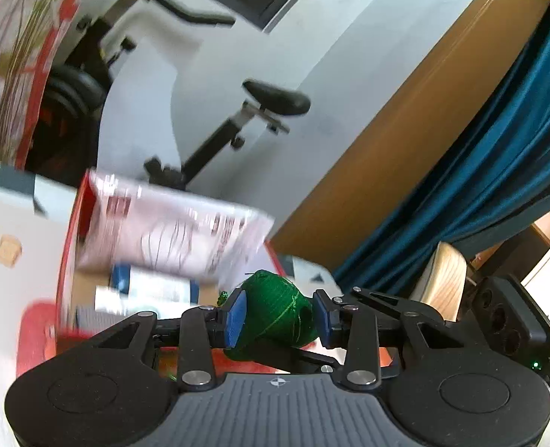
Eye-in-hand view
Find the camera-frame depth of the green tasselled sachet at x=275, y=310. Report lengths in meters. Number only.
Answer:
0.134
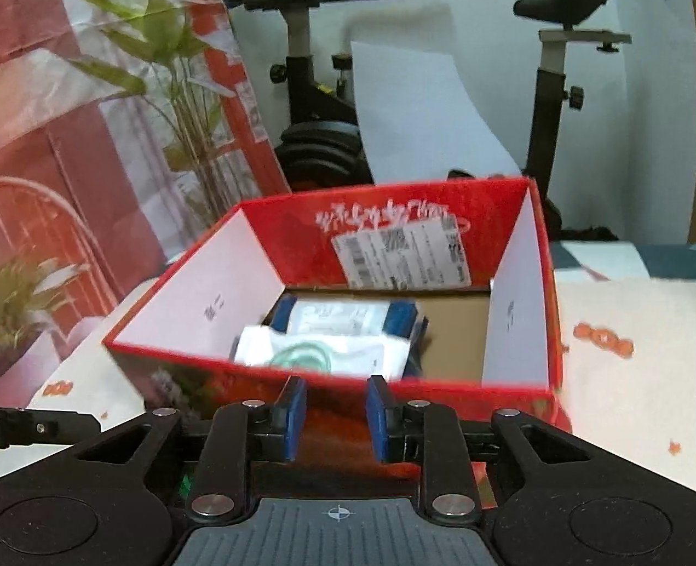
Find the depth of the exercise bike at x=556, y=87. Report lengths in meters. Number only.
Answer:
0.684
